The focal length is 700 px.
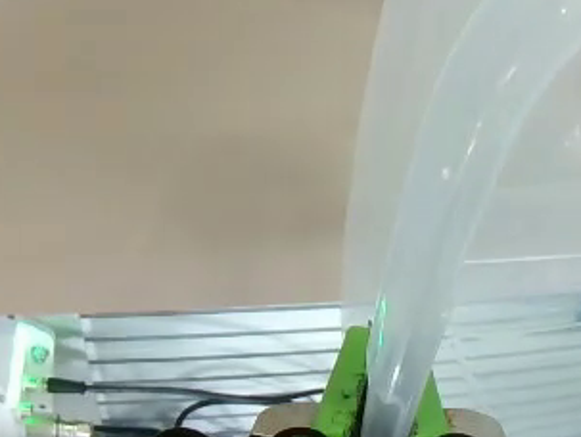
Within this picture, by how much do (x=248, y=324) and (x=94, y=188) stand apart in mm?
308

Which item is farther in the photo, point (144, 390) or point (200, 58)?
point (144, 390)

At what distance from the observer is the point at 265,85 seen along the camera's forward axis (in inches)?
12.70

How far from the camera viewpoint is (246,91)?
323mm

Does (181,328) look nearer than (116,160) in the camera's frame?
No

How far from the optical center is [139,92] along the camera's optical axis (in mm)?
316

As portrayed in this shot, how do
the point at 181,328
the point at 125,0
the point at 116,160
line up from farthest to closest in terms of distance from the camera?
the point at 181,328 > the point at 116,160 > the point at 125,0

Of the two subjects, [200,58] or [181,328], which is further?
[181,328]

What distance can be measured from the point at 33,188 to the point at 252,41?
0.441 feet

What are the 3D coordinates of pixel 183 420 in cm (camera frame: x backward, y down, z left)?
(-67.2, 20.2, 10.9)

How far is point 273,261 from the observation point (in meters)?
0.388

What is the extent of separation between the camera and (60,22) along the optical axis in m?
0.290

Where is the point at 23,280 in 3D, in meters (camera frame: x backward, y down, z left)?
(-0.374, 0.035, 0.151)

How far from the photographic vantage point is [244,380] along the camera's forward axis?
0.662 meters

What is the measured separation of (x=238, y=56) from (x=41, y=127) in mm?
101

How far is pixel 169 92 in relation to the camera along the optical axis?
318mm

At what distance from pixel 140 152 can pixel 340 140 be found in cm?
9.9

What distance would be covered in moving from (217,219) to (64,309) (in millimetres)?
110

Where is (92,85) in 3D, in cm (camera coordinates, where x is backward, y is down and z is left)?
(-31.0, -6.1, 9.2)

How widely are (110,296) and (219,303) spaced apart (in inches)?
2.50

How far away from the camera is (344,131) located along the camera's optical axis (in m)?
0.343

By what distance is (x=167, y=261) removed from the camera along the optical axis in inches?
14.92

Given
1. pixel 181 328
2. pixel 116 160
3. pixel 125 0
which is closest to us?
pixel 125 0
